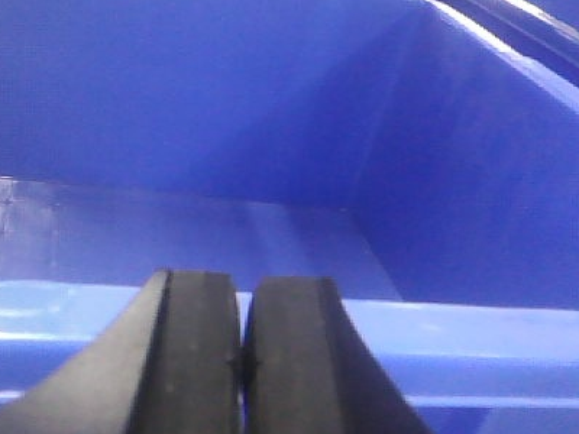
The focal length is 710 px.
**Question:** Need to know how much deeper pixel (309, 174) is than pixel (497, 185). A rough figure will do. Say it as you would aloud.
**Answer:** fourteen centimetres

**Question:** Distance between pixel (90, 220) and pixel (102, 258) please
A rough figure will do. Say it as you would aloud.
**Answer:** five centimetres

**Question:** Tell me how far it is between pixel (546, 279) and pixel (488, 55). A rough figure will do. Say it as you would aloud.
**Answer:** fourteen centimetres

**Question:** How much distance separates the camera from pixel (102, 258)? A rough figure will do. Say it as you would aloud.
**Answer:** forty-one centimetres

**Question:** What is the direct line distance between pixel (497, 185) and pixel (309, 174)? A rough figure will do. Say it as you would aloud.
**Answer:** seventeen centimetres

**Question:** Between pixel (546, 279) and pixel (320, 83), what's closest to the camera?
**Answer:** pixel (546, 279)

